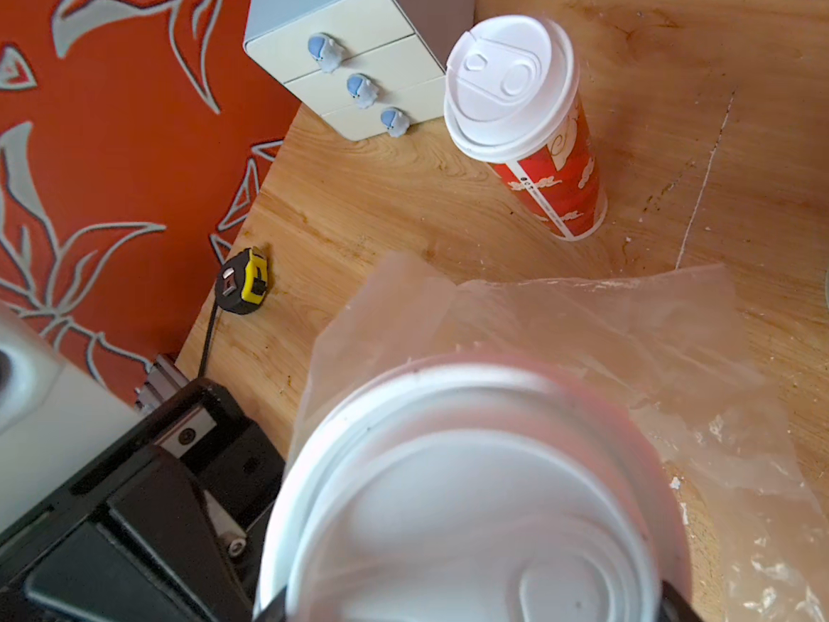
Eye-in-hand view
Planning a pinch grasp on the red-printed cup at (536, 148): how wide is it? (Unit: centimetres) 8.5
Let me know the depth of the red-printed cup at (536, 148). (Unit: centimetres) 29.6
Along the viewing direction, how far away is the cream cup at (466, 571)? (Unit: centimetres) 9.1
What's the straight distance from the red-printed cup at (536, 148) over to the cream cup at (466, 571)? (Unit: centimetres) 25.6
